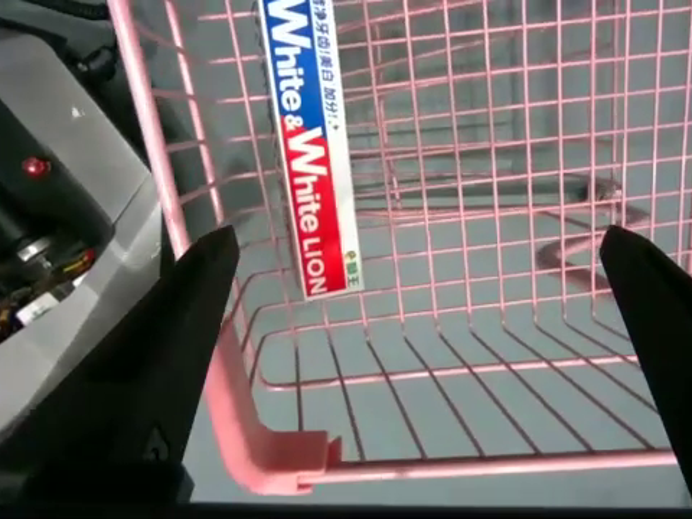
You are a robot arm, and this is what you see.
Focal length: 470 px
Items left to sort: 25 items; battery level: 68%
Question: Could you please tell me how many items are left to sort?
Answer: There are 25 items left to sort.

Question: From the camera, how far is the spot at [12, 242] (cm)?
Answer: That's 74.6 cm.

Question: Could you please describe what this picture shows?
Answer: A view between two black gripper fingers shows a pink wire basket holding a red, white and blue White & White Lion box, with a grey surface beneath and some electronic parts at the left.

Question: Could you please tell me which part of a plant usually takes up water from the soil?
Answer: The roots usually take up water from the soil.

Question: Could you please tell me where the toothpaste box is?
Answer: Inside the pink wire basket

Question: Give me the range from the camera to the cart near [268, 447]. Measure in cm.
Answer: I'd estimate 22.6 cm.

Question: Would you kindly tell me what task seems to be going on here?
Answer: The gripper seems to be placing an item into a shopping basket or taking one out.

